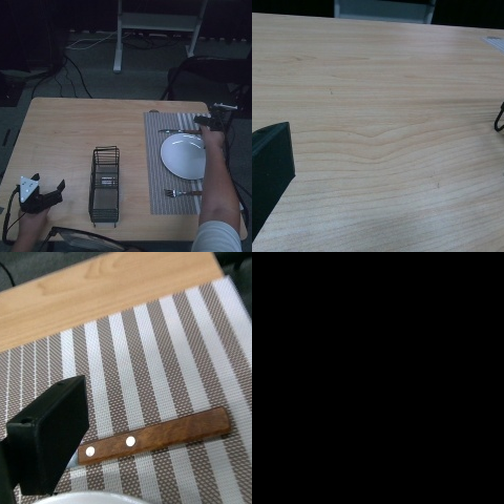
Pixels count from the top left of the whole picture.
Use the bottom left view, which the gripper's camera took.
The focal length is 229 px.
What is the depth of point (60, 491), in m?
0.149
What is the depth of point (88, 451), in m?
0.145
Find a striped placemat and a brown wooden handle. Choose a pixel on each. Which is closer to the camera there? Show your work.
Striped placemat: at (156, 357), depth ≈ 17.2 cm
Brown wooden handle: at (156, 436), depth ≈ 14.0 cm
Comparison: 14.0 < 17.2
Answer: brown wooden handle
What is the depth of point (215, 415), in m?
0.138
